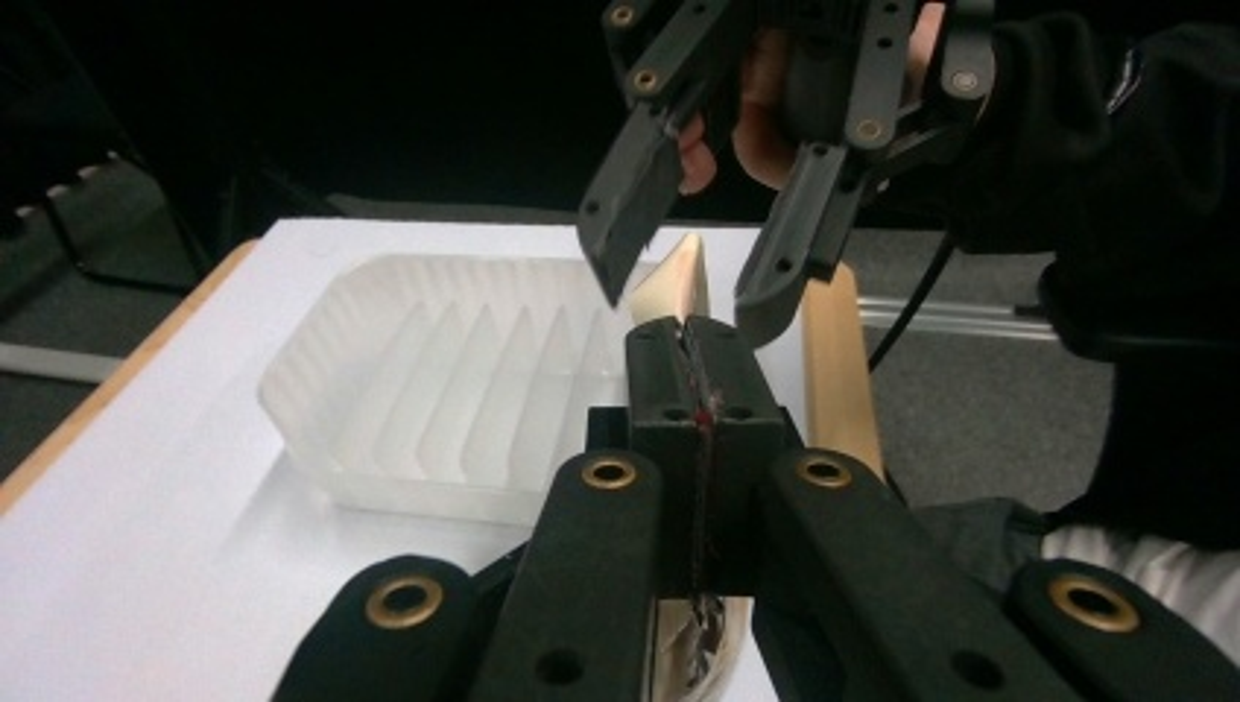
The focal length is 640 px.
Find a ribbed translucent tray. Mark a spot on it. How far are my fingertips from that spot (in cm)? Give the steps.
Where the fingertips would meet: pixel (674, 393), depth ~ 11.4 cm
Ribbed translucent tray: pixel (448, 358), depth ~ 39.5 cm
Forward = object depth - fingertip depth = 39.5 - 11.4 = 28.1 cm
Right of the fingertips ~ -11.6 cm
Down from the fingertips ~ -0.3 cm
Straight-line distance = sqrt(forward**2 + right**2 + down**2) = sqrt(28.1**2 + (-11.6)**2 + (-0.3)**2) = 30.4 cm
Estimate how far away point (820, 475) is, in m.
0.073
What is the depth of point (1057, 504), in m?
1.053
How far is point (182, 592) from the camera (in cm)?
35.2
